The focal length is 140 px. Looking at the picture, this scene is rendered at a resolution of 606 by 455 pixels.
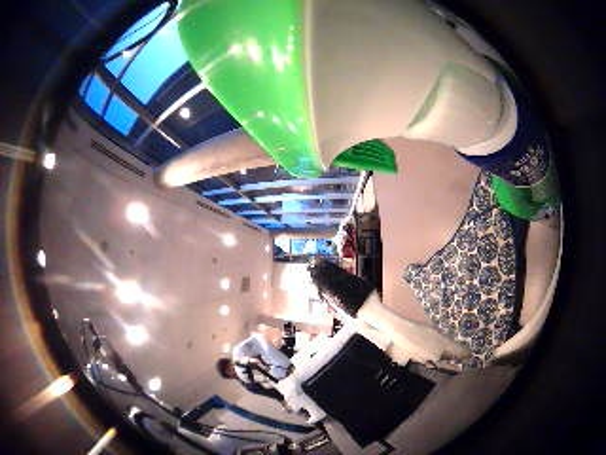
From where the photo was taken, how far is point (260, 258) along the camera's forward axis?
19.754 ft

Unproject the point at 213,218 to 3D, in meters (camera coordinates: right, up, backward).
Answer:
(-2.659, 0.155, -3.896)

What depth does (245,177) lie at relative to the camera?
330.1cm

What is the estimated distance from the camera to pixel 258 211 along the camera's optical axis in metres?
5.14

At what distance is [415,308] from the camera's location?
303 millimetres

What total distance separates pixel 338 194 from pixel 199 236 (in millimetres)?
3832

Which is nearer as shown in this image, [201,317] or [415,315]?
[415,315]

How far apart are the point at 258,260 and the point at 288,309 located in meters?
2.55

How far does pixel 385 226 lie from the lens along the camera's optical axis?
62.3cm

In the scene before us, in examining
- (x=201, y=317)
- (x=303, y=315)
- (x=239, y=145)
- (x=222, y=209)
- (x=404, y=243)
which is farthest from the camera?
(x=303, y=315)

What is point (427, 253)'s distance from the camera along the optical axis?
0.29m

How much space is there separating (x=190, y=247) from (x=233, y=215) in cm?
203.3

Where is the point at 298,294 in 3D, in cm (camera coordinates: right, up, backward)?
(-17.0, -311.1, -597.7)

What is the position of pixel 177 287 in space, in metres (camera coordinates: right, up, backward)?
(-2.888, -1.458, -2.475)

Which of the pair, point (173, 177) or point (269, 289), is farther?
point (269, 289)

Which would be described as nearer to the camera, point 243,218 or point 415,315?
point 415,315

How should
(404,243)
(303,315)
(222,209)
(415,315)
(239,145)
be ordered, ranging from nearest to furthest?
(415,315) → (404,243) → (239,145) → (222,209) → (303,315)

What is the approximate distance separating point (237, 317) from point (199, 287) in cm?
204.3

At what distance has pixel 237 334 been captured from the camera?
4089 millimetres

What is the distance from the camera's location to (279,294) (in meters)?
6.12

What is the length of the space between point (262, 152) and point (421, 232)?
1629mm

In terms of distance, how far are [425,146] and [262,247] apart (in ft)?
21.07

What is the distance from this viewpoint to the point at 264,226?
6567 mm
